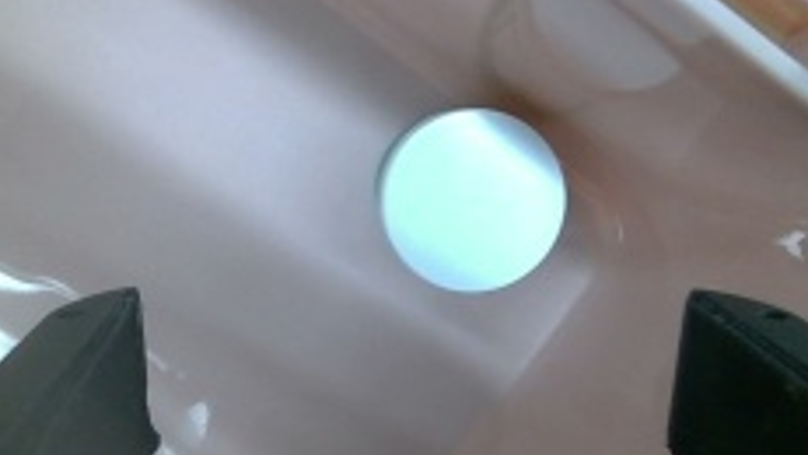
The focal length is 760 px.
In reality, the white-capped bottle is 4.0 centimetres wide.
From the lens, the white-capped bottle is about 16.5 centimetres away.
